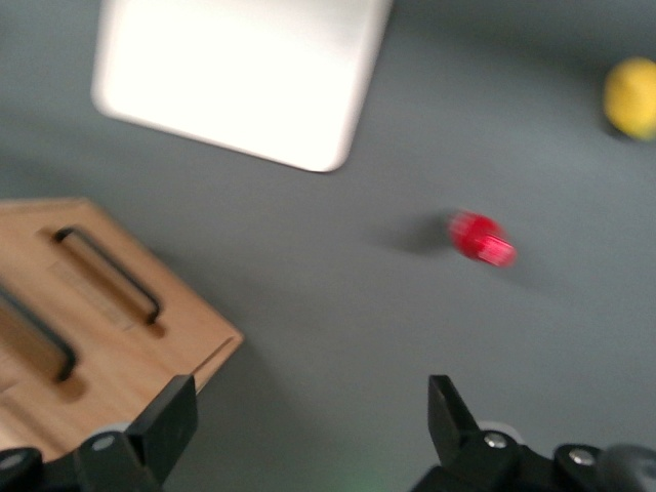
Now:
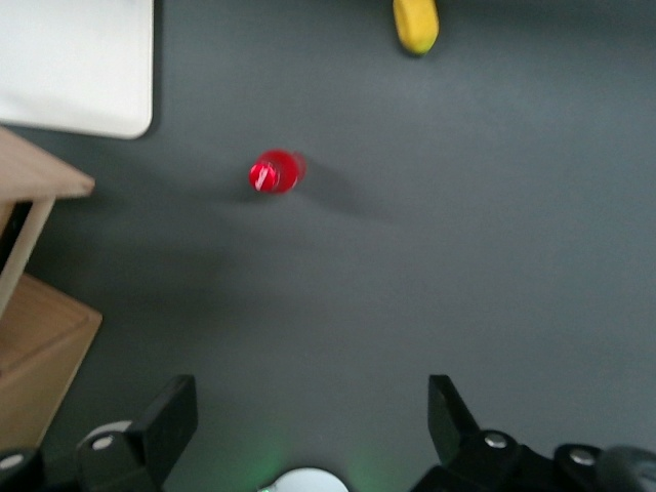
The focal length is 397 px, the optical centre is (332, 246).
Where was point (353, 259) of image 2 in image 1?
[507, 327]
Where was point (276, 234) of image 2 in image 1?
[435, 287]
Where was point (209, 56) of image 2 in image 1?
[411, 106]
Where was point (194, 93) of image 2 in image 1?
[387, 139]
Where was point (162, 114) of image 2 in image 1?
[351, 153]
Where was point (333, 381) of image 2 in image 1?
hidden
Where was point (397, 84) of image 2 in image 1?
[595, 162]
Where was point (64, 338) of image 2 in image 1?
[215, 354]
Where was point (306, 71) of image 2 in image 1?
[505, 135]
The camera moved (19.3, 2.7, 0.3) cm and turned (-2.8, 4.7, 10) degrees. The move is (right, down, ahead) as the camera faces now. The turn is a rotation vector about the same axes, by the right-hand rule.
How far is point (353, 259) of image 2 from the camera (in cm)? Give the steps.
Match in image 1: (507, 327)
Lens distortion: small
Without the rotation = (507, 327) rotated by (2.8, -4.7, -10) degrees = (478, 277)
Shift in x = 478 - 353 = 125 px
Pixels from centre = 478 - 332 = 146 px
Depth = (focal length × move right - pixels from centre × move ahead) / shift = (397 × 19.3 - 146 × 0.3) / 125 = (7662.1 - 43.8) / 125 = 7618.3 / 125 = 60.9 cm
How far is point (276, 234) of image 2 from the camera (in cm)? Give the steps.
Match in image 1: (435, 287)
Lens distortion: small
Without the rotation = (435, 287) rotated by (2.8, -4.7, -10) degrees = (405, 252)
Shift in x = 405 - 276 = 129 px
Pixels from centre = 405 - 332 = 73 px
Depth = (focal length × move right - pixels from centre × move ahead) / shift = (397 × 19.3 - 73 × 0.3) / 129 = (7662.1 - 21.9) / 129 = 7640.2 / 129 = 59.2 cm
